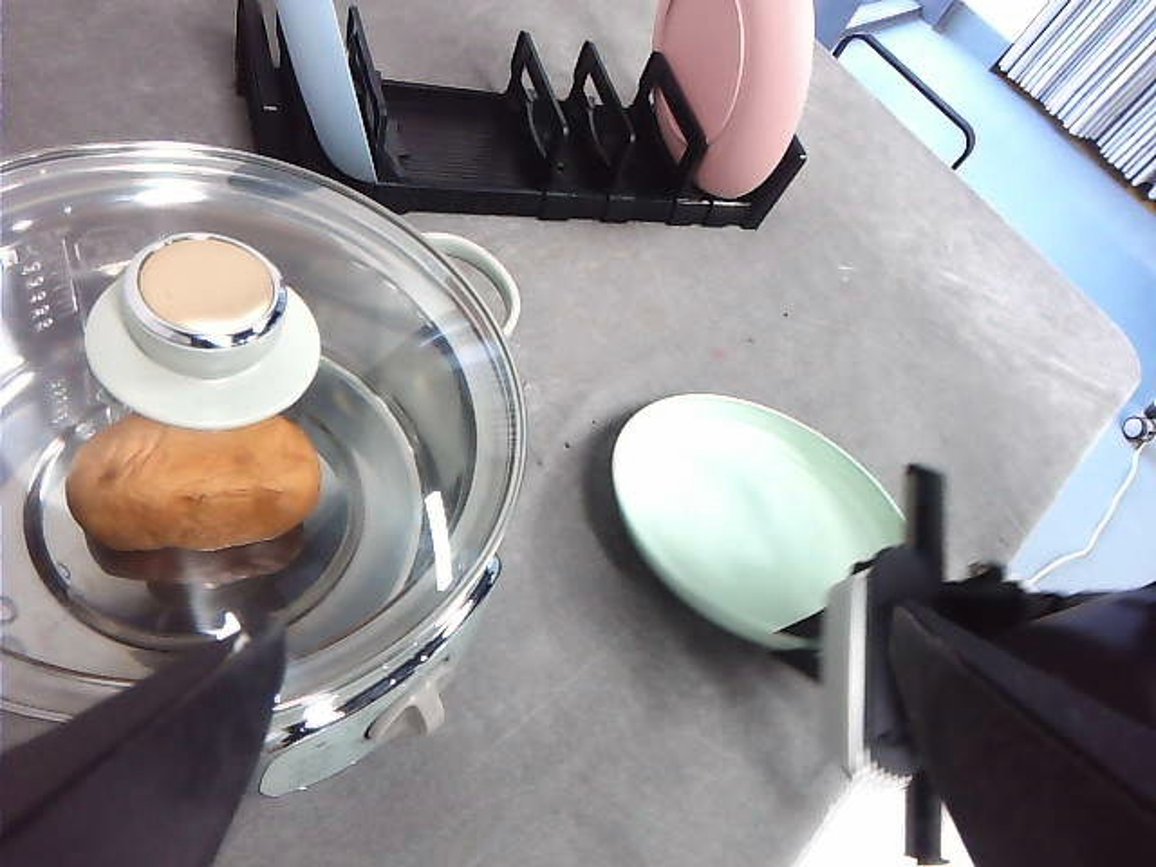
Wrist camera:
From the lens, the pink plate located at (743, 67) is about 558 millimetres away.
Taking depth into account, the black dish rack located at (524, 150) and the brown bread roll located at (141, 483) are 417 millimetres apart.
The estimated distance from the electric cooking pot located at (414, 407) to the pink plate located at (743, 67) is 335 millimetres.
